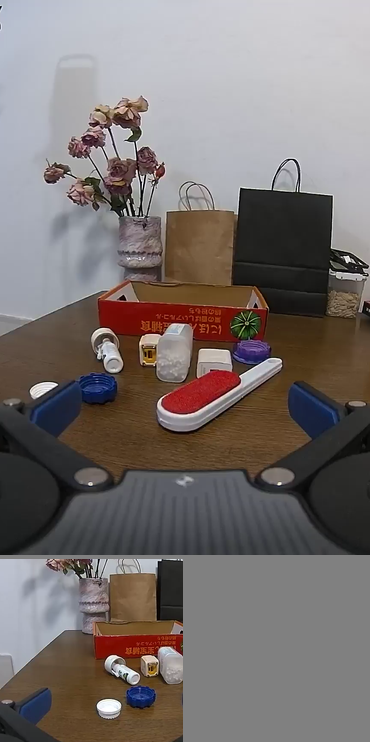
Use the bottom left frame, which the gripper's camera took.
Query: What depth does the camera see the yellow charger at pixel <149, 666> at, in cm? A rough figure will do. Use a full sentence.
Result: The range from the camera to the yellow charger at pixel <149, 666> is 47 cm.
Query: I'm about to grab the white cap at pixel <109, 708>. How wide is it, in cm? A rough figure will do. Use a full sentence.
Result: The real width of the white cap at pixel <109, 708> is roughly 4 cm.
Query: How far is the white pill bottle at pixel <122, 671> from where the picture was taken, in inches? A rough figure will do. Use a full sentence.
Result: The camera is separated from the white pill bottle at pixel <122, 671> by 18 in.
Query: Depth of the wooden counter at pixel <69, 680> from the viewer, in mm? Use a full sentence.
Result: The range from the camera to the wooden counter at pixel <69, 680> is 460 mm.
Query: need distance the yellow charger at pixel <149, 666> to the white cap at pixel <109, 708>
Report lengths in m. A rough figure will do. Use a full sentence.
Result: A string stretched from the yellow charger at pixel <149, 666> to the white cap at pixel <109, 708> would measure 0.18 m.
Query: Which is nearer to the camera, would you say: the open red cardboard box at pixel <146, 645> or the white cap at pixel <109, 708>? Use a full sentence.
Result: Between the open red cardboard box at pixel <146, 645> and the white cap at pixel <109, 708>, the one that comes first in depth is the white cap.
